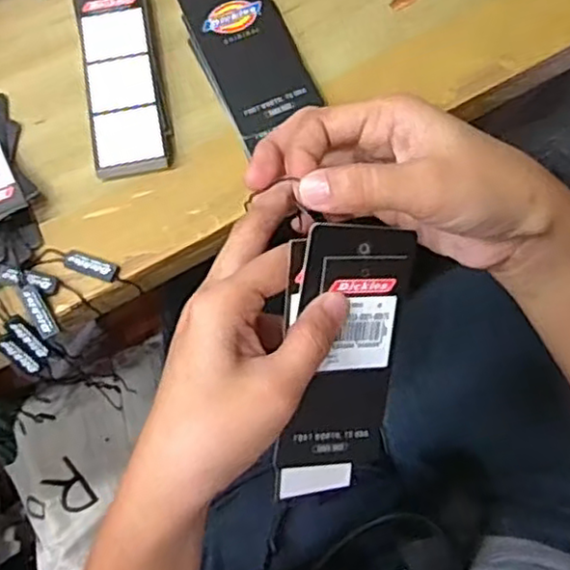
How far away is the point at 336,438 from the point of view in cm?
29.8

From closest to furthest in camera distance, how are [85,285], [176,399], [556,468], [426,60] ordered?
[176,399] < [85,285] < [426,60] < [556,468]

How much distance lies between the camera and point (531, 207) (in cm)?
25.7

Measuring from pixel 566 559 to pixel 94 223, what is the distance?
350 millimetres

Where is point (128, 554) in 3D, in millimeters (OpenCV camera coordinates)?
(-59, 101, 257)

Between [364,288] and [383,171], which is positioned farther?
[364,288]

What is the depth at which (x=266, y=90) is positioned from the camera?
14.74 inches

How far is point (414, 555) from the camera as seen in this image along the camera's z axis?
1.307 ft

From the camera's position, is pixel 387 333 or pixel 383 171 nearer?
pixel 383 171

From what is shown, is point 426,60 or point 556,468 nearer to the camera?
point 426,60

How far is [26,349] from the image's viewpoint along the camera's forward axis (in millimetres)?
344

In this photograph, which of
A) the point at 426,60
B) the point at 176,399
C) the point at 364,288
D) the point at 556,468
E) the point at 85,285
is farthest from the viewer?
the point at 556,468

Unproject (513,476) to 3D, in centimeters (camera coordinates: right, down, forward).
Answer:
(16.7, 14.0, 48.7)

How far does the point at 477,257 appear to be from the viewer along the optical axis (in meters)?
0.285

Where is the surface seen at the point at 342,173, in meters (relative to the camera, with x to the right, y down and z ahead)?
(0.022, -0.042, 0.255)

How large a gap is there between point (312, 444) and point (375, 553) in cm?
18.3

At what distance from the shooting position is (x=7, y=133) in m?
0.385

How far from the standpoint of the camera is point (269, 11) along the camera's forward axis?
399mm

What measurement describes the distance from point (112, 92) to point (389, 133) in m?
0.180

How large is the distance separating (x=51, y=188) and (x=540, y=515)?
1.245 feet

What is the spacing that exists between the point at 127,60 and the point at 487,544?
14.25 inches

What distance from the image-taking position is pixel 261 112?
0.370 m

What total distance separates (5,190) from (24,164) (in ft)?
0.098
